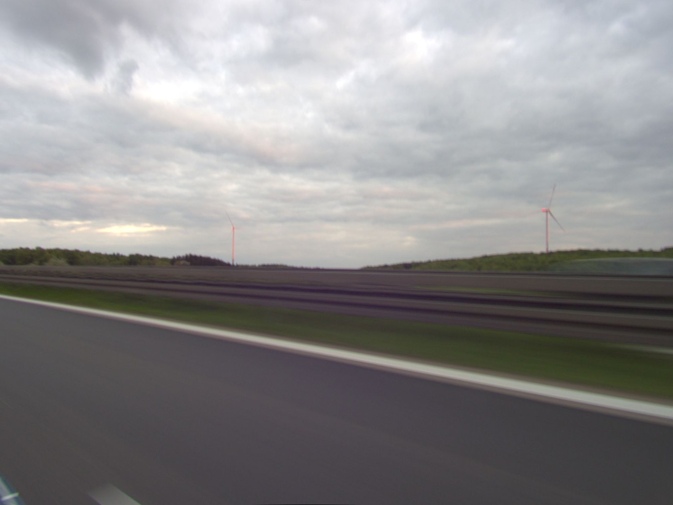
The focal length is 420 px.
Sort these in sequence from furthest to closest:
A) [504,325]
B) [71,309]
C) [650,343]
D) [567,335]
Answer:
[71,309] → [504,325] → [567,335] → [650,343]

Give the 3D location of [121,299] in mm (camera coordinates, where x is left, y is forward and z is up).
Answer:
(6649, 12581, -1425)

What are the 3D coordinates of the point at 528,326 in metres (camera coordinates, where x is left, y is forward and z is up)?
(-2.45, 5.56, -0.92)

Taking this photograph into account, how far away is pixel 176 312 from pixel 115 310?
2.58 m

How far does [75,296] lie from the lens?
49.0 ft

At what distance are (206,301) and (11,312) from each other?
691cm

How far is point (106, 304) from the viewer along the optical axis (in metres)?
12.4

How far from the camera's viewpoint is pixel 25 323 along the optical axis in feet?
31.2

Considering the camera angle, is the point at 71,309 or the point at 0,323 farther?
the point at 71,309

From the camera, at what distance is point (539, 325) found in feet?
18.0

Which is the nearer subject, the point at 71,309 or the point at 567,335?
the point at 567,335

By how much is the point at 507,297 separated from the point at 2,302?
55.2 ft

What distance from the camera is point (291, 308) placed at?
26.1 ft

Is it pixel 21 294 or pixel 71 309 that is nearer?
pixel 71 309

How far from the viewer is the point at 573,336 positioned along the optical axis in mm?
5228

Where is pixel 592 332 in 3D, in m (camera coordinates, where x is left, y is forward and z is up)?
(-2.98, 5.13, -0.91)

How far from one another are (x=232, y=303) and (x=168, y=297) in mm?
2494

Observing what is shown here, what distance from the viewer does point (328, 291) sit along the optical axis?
33.2 ft

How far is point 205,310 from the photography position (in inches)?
408

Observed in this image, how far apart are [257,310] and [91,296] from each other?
8054mm

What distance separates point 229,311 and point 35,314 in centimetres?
578

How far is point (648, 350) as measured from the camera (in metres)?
5.33

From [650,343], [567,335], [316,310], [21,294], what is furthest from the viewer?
[21,294]
